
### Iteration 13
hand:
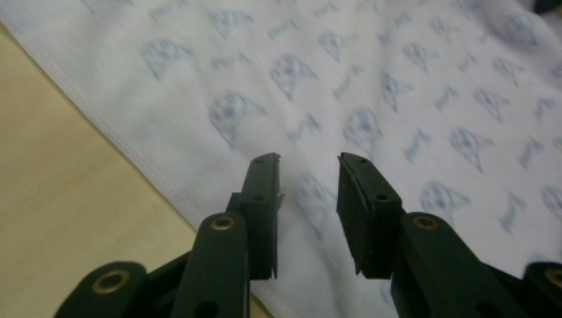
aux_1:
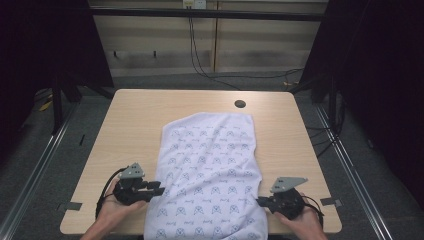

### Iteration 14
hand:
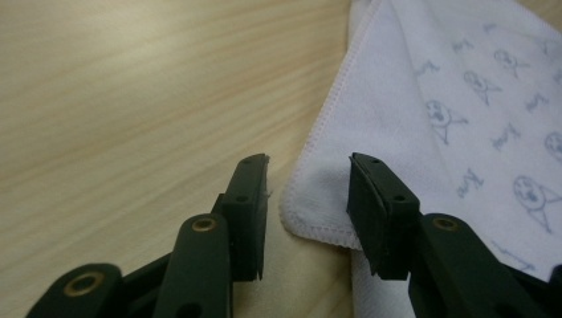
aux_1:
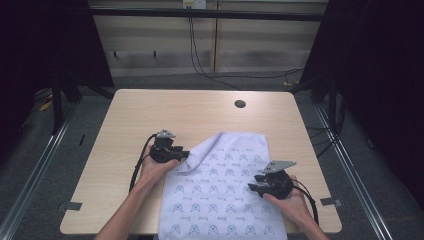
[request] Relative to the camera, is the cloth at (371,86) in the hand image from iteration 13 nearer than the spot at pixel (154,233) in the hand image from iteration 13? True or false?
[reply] False
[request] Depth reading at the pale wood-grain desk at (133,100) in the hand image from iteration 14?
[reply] 13.4 centimeters
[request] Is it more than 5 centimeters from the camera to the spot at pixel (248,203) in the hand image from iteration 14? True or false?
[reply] True
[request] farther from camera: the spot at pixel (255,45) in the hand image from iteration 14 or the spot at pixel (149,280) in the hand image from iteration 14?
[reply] The spot at pixel (255,45) in the hand image from iteration 14
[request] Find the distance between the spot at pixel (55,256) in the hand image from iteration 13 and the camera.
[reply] 11.3 centimeters
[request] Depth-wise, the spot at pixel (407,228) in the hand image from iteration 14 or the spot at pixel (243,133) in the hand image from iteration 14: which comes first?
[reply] The spot at pixel (407,228) in the hand image from iteration 14
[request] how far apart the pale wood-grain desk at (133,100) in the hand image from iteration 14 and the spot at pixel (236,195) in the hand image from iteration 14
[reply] 8.9 centimeters
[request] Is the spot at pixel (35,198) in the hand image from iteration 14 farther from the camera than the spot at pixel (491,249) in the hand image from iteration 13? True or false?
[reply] False
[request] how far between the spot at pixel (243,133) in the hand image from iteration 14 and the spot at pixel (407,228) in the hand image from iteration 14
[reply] 9.0 centimeters
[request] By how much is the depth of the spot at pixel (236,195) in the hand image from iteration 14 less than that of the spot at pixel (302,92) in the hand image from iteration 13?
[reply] 10.7 centimeters
